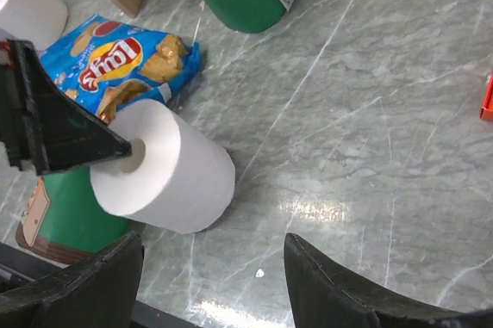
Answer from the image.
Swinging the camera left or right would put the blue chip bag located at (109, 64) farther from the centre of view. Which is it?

right

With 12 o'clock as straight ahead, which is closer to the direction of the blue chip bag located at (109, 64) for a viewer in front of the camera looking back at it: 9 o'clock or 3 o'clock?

3 o'clock

